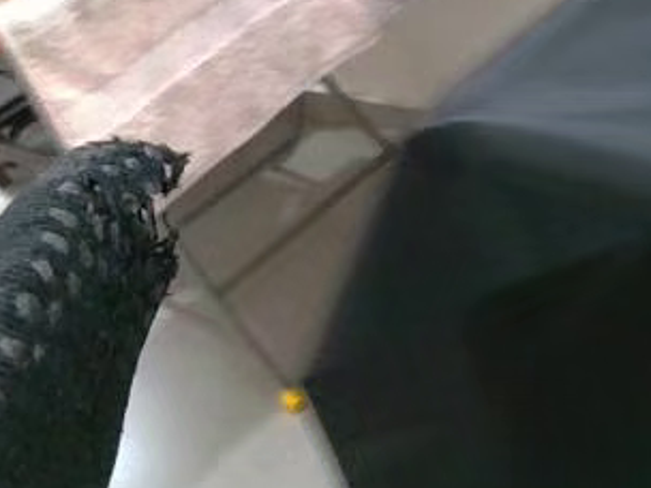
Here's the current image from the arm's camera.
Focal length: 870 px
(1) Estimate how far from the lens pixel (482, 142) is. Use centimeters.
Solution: 31.5 cm.
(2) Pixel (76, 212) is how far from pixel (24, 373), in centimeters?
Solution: It comes to 1.9 cm.
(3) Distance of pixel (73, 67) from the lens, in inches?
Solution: Its depth is about 28.9 in.
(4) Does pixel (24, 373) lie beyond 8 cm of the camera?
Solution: No.
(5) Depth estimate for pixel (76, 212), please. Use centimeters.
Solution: About 8.2 cm from the camera.
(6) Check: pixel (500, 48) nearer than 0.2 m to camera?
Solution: No.
